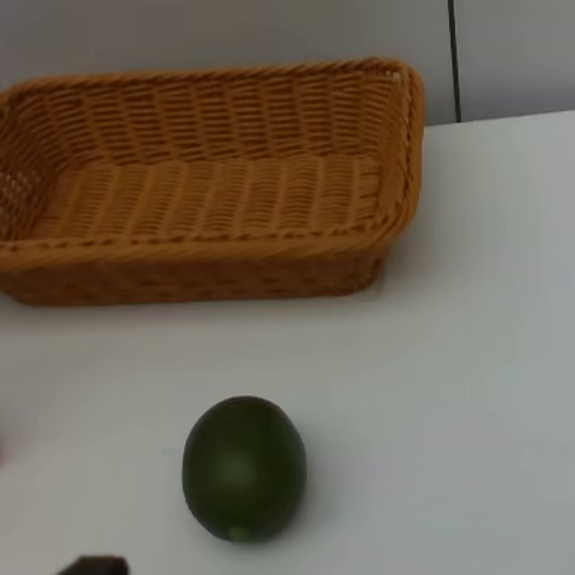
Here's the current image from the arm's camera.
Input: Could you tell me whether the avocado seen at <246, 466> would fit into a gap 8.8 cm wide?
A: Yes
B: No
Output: A
